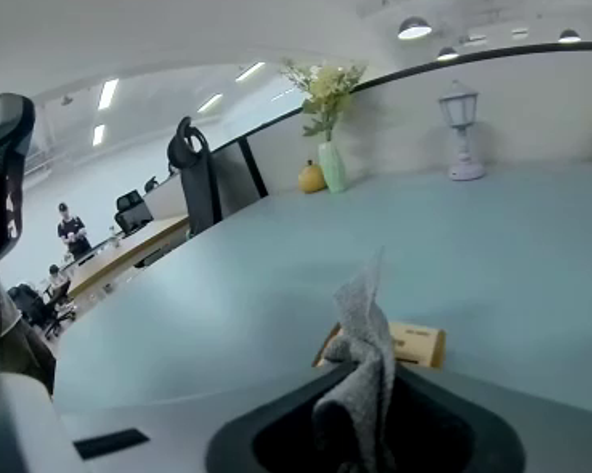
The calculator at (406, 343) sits 0.13 meters from the camera.
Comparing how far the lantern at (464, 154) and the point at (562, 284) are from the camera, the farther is the lantern at (464, 154).
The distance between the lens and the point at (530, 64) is 0.27 meters.
